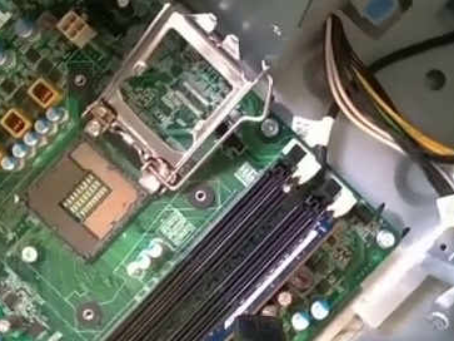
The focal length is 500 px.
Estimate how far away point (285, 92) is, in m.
0.231
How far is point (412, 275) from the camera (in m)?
0.230
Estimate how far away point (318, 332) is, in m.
0.237
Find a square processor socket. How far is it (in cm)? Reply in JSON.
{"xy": [81, 197], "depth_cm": 22.4}
